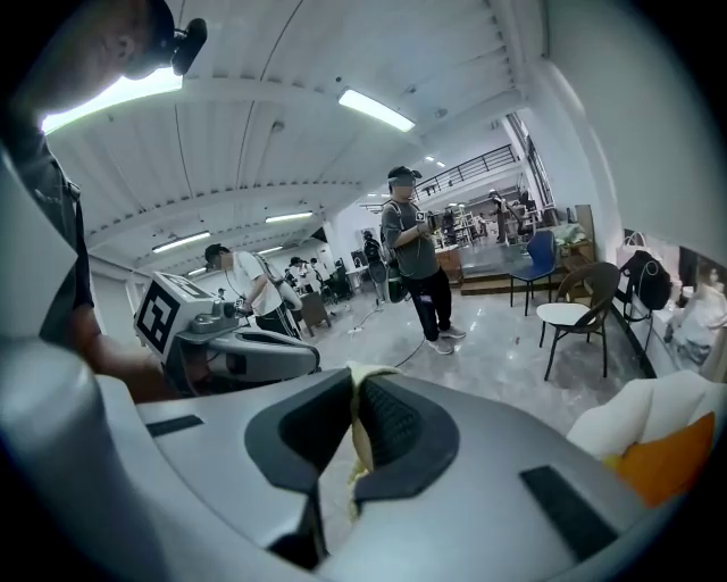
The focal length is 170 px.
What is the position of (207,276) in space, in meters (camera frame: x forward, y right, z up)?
(3.968, -4.348, 0.280)

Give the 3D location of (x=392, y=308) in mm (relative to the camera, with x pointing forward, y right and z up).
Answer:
(3138, 607, -408)

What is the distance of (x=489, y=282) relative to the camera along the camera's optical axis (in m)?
2.422

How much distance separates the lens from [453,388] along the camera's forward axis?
3.546 feet

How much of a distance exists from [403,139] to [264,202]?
308.8 cm

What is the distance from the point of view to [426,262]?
54.67 inches

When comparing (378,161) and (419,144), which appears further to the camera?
(378,161)

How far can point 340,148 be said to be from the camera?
7.938 feet

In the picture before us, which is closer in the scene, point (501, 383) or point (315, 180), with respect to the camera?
point (501, 383)

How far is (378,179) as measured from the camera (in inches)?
141.91

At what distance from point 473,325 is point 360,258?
12.380 ft

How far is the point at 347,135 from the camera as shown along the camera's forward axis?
7.011 ft

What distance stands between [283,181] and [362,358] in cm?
331.0

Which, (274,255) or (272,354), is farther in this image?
(274,255)

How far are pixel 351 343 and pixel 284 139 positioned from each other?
2.993 metres

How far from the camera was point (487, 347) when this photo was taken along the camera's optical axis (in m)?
1.314

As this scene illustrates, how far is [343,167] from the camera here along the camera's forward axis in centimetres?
305.5

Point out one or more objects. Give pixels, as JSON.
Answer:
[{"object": "orange garment", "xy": [673, 454]}]
